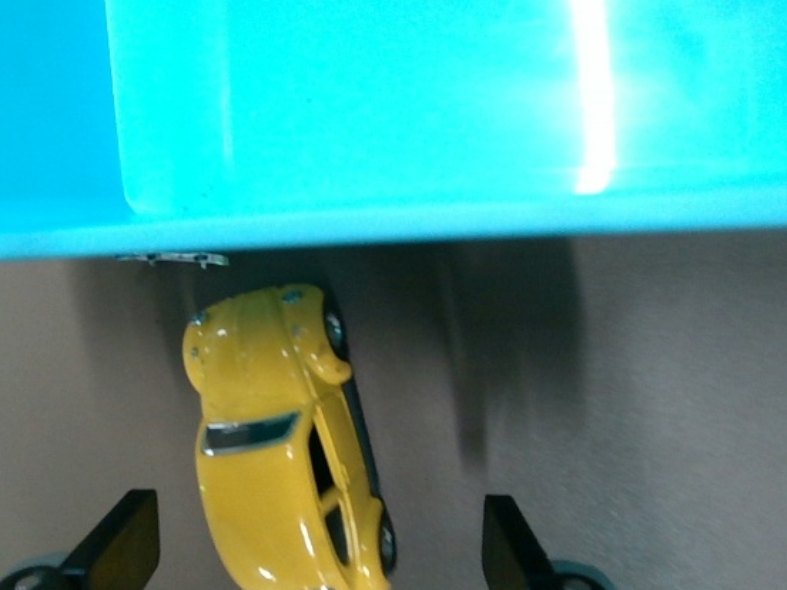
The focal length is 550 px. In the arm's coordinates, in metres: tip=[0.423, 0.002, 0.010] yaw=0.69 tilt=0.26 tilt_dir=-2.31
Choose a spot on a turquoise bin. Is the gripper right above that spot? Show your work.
Turquoise bin: pixel (466, 97)
Going straight down, the gripper lands at: (321, 525)
Error right in the image ≈ 0.041 m
Error up in the image ≈ 0.123 m
Image right, in the arm's axes = (cos(yaw), sin(yaw)) = (cos(0.69), sin(0.69)) = (0.771, 0.637)
Image up, in the arm's axes = (-sin(yaw), cos(yaw)) = (-0.637, 0.771)
Move = error right × image right + error up × image up = 0.041 × (0.771, 0.637) + 0.123 × (-0.637, 0.771) = (-0.047, 0.121) m
New position = tip + move = (0.423, 0.002) + (-0.047, 0.121) = (0.376, 0.123) m
Distance to move = √((-0.047)² + 0.121²) = 0.130 m
Lined up (within 0.02 m)? 0.130 ≥ 0.02, so no
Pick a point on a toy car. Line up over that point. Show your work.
Toy car: pixel (284, 455)
Going straight down, the gripper lands at: (321, 525)
Error right in the image ≈ -0.006 m
Error up in the image ≈ 0.027 m
Image right, in the arm's axes = (cos(yaw), sin(yaw)) = (cos(0.69), sin(0.69)) = (0.771, 0.637)
Image up, in the arm's axes = (-sin(yaw), cos(yaw)) = (-0.637, 0.771)
Move = error right × image right + error up × image up = -0.006 × (0.771, 0.637) + 0.027 × (-0.637, 0.771) = (-0.022, 0.017) m
New position = tip + move = (0.423, 0.002) + (-0.022, 0.017) = (0.401, 0.019) m
Distance to move = √((-0.022)² + 0.017²) = 0.028 m
Lined up already (within 0.02 m)? 0.028 ≥ 0.02, so no
